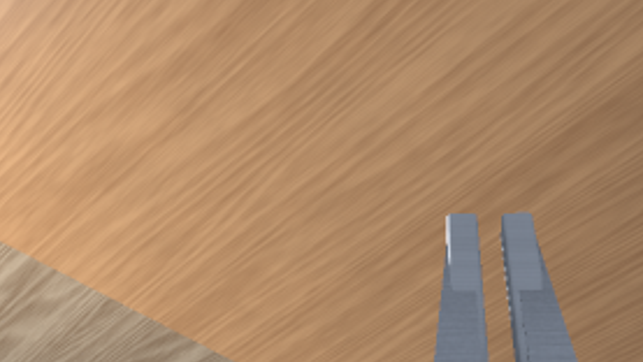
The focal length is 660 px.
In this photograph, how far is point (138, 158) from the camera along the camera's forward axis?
1.582ft

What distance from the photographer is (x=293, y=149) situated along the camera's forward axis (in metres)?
0.464

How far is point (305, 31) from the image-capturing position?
401mm

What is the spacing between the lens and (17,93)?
1.491 feet

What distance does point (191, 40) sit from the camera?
0.414 meters

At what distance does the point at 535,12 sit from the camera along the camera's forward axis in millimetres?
374

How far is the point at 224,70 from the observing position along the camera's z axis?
426 mm
